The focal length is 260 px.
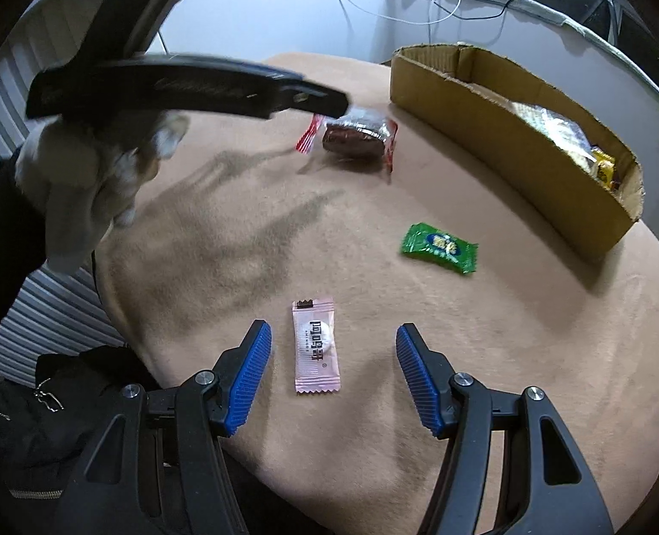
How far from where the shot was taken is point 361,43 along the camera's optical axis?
49.8cm

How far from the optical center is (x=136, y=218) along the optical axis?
19.5 cm

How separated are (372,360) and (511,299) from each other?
9.4cm

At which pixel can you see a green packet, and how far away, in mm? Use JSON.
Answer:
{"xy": [439, 247], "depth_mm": 147}

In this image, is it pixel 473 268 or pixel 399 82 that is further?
pixel 399 82

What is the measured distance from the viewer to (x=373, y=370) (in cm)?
12.4

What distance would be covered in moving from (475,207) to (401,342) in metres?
0.120

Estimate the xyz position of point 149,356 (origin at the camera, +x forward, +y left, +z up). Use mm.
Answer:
(135, 117, -59)

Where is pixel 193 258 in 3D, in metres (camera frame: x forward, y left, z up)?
(0.166, 0.095, 0.005)

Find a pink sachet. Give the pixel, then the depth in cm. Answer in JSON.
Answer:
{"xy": [315, 347], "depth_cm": 12.8}

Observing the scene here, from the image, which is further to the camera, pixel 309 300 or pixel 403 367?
pixel 309 300

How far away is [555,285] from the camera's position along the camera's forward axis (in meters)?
0.132

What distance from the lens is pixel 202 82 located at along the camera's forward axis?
7.0 cm

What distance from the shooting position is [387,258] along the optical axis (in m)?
0.153

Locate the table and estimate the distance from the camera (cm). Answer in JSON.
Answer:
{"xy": [223, 255], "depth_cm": 16.5}

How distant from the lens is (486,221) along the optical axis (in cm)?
16.1

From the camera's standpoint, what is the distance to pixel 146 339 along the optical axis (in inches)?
5.53

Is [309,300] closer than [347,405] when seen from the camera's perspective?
No

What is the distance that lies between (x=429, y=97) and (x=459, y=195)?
97mm

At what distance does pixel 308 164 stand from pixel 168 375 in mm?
184
